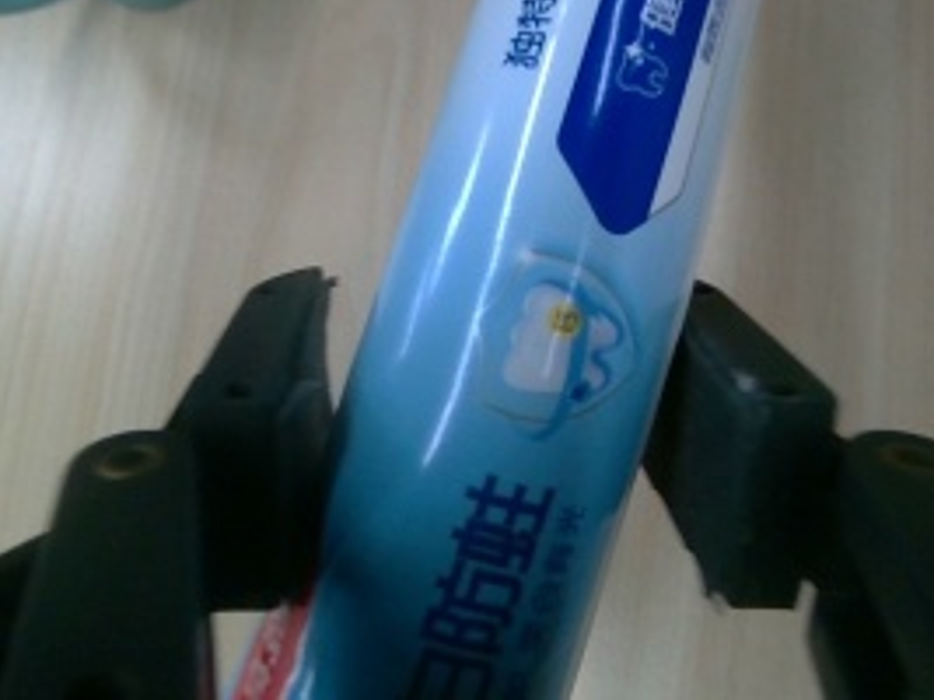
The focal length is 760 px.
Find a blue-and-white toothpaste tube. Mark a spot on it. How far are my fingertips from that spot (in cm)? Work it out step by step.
Where the fingertips would meet: at (471, 330), depth ≈ 11.4 cm
Blue-and-white toothpaste tube: at (515, 348), depth ≈ 7.3 cm
Forward = object depth - fingertip depth = 7.3 - 11.4 = -4.1 cm
Right of the fingertips ≈ 0.1 cm
Down from the fingertips ≈ -0.1 cm
Straight-line distance = sqrt(forward^2 + right^2 + down^2) = sqrt((-4.1)^2 + 0.1^2 + (-0.1)^2) = 4.1 cm
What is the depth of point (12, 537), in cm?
24.5
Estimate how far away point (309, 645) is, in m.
0.075
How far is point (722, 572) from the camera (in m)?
0.075
